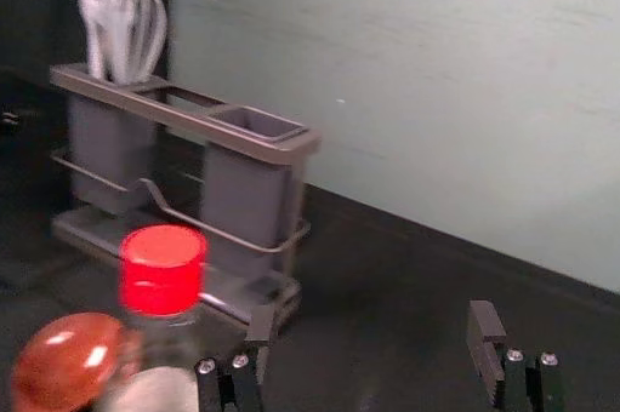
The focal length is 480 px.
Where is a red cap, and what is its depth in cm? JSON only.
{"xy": [161, 280], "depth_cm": 17.3}
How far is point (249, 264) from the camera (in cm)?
36.5
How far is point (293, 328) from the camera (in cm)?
39.2
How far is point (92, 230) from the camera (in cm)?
44.4
